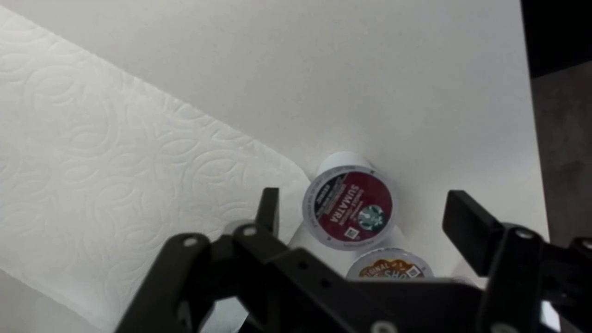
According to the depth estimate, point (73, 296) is 25.5 cm from the camera.
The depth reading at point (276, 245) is 10.9 cm.
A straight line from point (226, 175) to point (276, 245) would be 11.7 cm long.
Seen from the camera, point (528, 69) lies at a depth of 18.7 cm.
